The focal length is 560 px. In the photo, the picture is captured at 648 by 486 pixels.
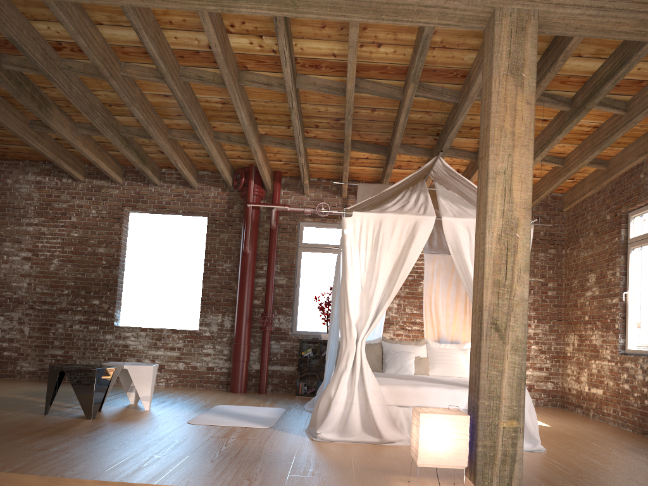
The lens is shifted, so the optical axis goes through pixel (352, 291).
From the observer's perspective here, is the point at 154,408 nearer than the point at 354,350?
No

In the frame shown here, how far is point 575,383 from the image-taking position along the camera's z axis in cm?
814

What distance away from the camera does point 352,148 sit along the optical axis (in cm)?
723

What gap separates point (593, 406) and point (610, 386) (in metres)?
0.55

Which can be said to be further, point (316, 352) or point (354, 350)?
point (316, 352)

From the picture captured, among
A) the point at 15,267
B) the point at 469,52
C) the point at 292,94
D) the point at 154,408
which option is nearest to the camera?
the point at 469,52

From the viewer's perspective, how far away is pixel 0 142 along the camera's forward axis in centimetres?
799

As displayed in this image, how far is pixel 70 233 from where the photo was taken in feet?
28.3

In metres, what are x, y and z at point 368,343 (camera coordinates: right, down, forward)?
(0.22, 0.68, 7.21)

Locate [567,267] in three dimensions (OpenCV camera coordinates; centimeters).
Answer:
(336, -36, 867)

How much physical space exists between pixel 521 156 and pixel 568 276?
560 cm

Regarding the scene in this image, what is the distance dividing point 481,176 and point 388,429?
8.02ft

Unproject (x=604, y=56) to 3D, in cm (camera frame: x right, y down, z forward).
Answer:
(226, -212, 503)

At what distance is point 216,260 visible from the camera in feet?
28.4

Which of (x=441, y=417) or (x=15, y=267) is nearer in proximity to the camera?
(x=441, y=417)

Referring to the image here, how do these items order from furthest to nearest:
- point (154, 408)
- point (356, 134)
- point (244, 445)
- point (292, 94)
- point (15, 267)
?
1. point (15, 267)
2. point (356, 134)
3. point (154, 408)
4. point (292, 94)
5. point (244, 445)

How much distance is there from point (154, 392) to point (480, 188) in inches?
227

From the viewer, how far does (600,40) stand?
4799mm

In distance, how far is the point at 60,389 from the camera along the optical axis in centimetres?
750

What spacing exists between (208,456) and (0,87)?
5.04 meters

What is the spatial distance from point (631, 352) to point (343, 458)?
14.2 feet

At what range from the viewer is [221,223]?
8.71 meters

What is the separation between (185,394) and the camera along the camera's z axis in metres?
7.70
